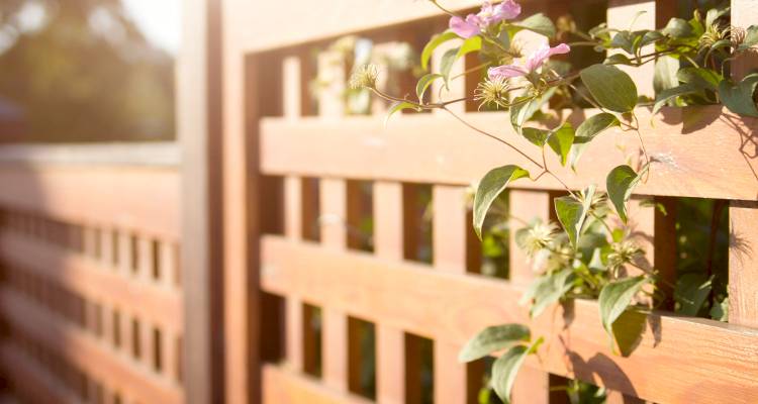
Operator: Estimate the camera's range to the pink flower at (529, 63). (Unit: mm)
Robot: 958 millimeters.
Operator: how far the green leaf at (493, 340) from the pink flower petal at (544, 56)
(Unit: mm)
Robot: 338 millimeters.
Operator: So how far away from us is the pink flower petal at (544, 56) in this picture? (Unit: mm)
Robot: 956 millimeters.
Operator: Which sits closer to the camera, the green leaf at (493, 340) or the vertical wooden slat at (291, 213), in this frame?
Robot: The green leaf.
